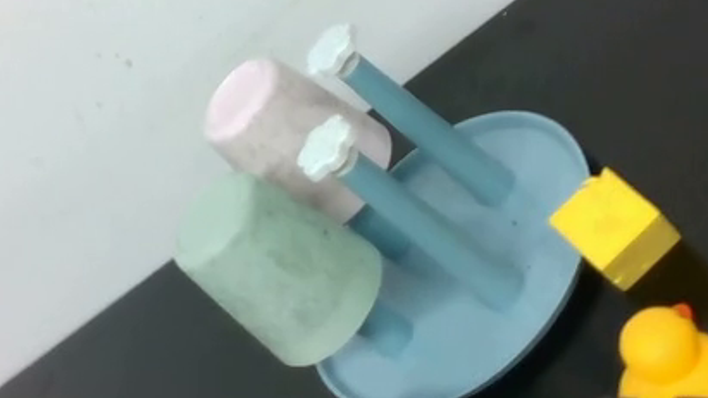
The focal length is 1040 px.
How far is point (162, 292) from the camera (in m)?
0.70
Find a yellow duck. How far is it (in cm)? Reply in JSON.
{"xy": [674, 362], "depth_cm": 34.9}
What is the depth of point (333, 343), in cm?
44.3
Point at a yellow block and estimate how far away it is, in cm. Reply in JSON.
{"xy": [617, 230], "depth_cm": 39.7}
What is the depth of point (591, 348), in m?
0.41
